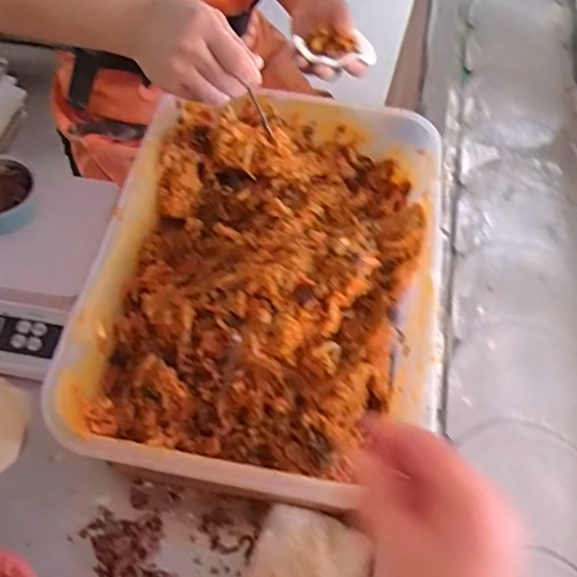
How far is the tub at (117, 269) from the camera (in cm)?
51.3
